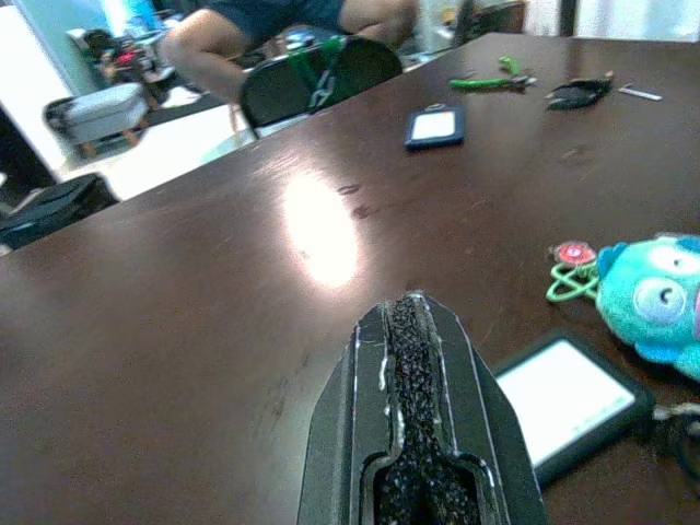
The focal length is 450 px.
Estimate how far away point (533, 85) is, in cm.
57.4
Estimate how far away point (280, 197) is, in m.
0.510
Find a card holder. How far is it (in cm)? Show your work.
Pixel: (563, 395)
Opposite edges: (534, 346), (601, 449)
Size in the image = √((601 − 534)² + (449 − 346)²) = 123 px
Real size ≈ 5.8 cm
Depth = focal length × real size ÷ size in the image = 450 × 5.8 ÷ 123 = 21.2 cm
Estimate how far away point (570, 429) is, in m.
0.199
